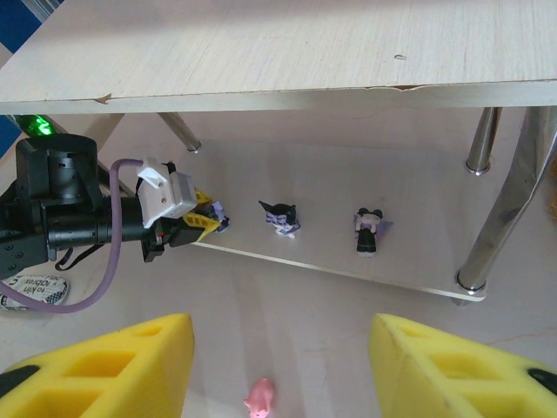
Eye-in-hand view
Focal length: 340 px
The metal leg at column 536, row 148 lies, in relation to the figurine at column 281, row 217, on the right side of it in the image.
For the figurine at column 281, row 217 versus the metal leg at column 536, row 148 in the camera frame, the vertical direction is down.
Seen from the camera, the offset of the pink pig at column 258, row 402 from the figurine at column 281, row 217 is 3 cm to the left, 23 cm down and 2 cm back.
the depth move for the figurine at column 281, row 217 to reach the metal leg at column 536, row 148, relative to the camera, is closer
